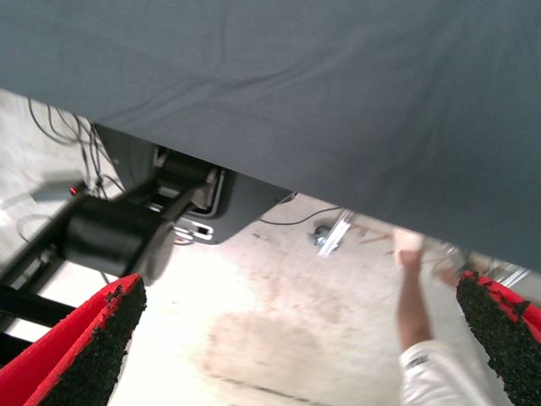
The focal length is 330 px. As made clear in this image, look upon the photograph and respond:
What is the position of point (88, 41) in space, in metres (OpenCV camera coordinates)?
(-0.138, -0.115, 0.236)

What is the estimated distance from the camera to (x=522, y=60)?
214mm

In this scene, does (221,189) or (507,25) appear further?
(221,189)

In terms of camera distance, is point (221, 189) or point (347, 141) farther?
point (221, 189)

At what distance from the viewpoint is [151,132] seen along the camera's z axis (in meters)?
0.269

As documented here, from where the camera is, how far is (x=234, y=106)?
0.820 feet

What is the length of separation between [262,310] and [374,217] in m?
0.996

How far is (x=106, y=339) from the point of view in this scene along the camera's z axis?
7.3 centimetres

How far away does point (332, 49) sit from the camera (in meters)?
0.224

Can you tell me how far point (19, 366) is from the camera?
6.2 cm

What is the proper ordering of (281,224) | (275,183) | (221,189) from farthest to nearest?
1. (281,224)
2. (221,189)
3. (275,183)

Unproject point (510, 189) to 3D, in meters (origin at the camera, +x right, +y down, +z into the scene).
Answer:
(0.191, -0.007, 0.260)

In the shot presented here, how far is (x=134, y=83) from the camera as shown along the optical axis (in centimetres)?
25.0

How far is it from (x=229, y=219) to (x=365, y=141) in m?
0.540

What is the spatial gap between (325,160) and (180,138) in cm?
12.1

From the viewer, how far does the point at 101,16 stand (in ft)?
0.745

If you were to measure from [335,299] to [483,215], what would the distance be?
37.38 inches

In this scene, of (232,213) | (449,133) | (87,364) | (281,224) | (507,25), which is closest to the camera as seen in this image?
(87,364)

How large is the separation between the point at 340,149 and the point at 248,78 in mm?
90

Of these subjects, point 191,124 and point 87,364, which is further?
point 191,124

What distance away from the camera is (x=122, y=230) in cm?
32.7

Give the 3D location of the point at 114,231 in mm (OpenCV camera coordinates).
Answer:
(-171, 35, 343)

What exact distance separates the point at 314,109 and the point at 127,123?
0.503ft
